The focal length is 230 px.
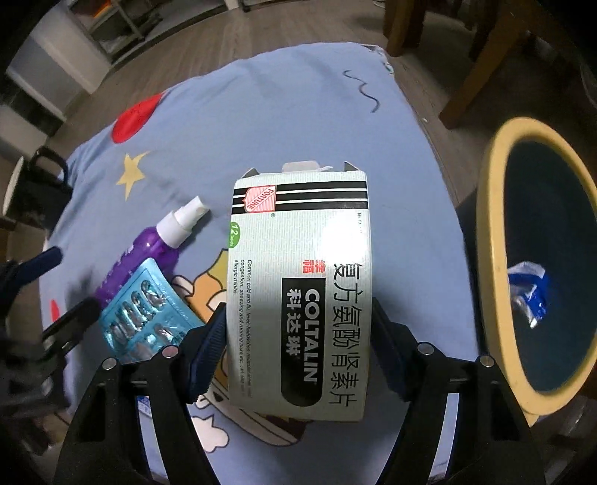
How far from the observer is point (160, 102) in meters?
0.188

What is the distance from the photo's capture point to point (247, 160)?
155 millimetres

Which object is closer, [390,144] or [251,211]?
[251,211]

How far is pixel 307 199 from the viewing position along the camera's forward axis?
109mm

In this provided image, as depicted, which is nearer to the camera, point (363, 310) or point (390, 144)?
point (363, 310)

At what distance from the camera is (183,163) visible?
166 millimetres

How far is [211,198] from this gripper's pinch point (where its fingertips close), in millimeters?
100

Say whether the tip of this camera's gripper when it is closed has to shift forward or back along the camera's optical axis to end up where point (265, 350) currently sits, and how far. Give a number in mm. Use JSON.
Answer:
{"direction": "back", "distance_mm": 30}

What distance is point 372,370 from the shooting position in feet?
0.380

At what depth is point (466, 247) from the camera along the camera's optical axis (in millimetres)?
120

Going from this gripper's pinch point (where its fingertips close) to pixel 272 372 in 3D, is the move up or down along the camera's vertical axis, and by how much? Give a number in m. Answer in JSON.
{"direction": "down", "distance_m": 0.023}

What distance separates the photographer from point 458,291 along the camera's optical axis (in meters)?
0.113

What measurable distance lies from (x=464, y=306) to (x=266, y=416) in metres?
0.142

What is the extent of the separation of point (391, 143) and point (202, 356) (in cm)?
16.5

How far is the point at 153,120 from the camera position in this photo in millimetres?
187

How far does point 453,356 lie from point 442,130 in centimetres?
48.6

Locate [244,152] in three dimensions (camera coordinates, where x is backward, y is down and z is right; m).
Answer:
(-0.158, -0.070, -0.041)

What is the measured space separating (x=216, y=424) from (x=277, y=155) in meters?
0.201

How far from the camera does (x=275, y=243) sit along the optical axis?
10.8 centimetres

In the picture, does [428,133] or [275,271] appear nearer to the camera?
[275,271]

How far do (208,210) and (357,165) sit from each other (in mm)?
104

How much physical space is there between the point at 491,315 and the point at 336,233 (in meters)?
0.100

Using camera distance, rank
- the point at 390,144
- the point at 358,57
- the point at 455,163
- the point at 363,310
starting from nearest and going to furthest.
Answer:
the point at 363,310, the point at 390,144, the point at 358,57, the point at 455,163

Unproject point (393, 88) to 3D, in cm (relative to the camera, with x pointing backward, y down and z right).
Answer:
(-15.2, -13.7, 8.1)

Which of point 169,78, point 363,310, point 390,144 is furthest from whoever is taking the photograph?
point 169,78

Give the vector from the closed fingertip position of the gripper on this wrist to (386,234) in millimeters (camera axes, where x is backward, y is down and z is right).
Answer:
(0, -44, 50)

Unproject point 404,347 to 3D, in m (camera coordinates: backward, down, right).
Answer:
(-0.075, 0.038, 0.040)
